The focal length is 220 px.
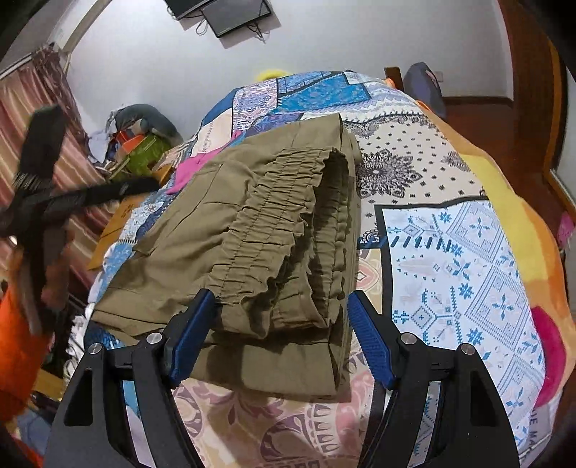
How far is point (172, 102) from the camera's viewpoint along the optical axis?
1.381m

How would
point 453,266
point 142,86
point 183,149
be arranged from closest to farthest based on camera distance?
point 453,266
point 183,149
point 142,86

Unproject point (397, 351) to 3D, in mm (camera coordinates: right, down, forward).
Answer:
(41, 40, 64)

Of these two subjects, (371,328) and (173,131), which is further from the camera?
(173,131)

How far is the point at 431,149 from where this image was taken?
8.80 inches

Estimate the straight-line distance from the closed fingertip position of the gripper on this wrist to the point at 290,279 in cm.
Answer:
1.4

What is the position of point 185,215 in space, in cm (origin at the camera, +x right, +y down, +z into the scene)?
(-9.2, -2.3, 19.8)

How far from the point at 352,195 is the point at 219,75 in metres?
1.634

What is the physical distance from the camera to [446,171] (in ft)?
0.627

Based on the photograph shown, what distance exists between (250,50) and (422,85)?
3.821 ft

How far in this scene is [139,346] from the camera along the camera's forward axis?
2.49 inches

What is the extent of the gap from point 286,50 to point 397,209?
5.017 ft

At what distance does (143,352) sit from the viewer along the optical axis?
6.1cm

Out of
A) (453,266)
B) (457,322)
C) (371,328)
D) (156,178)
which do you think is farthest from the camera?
(156,178)

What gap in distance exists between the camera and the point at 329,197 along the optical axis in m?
0.174

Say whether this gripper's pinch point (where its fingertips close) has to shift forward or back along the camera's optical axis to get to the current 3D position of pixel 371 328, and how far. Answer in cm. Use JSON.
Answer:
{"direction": "back", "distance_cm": 5.0}

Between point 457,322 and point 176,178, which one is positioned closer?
point 457,322

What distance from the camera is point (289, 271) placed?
129mm

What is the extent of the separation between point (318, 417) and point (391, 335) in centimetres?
7.1

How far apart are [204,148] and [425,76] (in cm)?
142.4

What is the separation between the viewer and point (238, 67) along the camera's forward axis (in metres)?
1.199

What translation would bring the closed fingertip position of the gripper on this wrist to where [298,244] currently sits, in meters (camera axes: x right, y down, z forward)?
(0.010, -0.033, 0.011)

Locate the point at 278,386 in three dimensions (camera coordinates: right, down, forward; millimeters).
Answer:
(-2, 77, 98)

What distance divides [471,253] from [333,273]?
4.86 inches

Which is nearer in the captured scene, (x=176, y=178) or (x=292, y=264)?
(x=292, y=264)

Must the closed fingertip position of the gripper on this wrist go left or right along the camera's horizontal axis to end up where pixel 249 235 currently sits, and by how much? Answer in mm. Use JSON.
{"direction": "left", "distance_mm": 22}

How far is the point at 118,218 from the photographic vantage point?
29.82 inches
